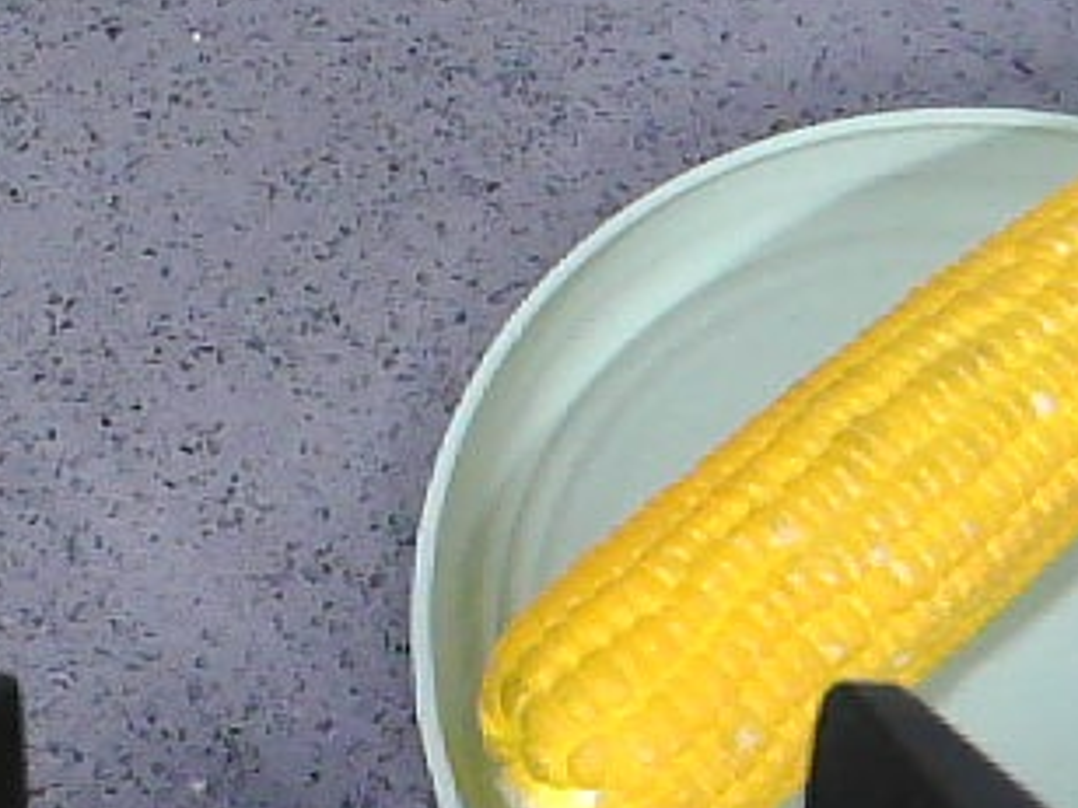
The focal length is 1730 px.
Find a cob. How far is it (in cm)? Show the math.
Pixel: (873, 515)
Edges: (840, 351), (1038, 573)
Apparent size = √((1038 - 840)² + (573 - 351)²) = 297 px
Physical size ≈ 4.6 cm
Depth = focal length · physical size / apparent size = 1730 · 4.6 / 297 = 26.8 cm
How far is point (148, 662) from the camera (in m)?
0.301
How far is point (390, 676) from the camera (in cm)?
29.9
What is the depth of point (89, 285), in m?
0.337
